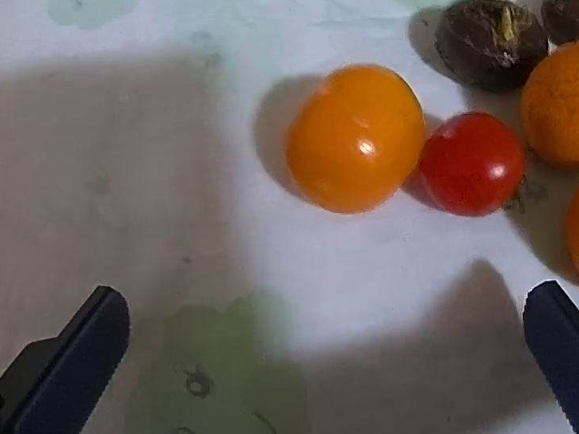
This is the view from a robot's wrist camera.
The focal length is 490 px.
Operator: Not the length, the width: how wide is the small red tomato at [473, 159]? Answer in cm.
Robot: 2.8
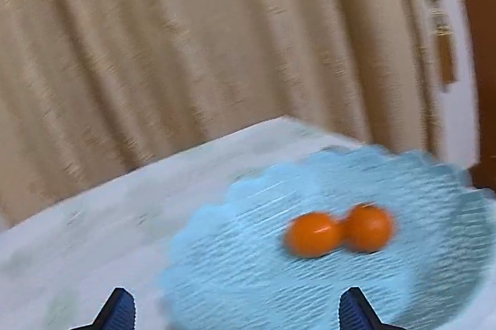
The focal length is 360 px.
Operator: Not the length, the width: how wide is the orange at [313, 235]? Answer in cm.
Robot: 4.3
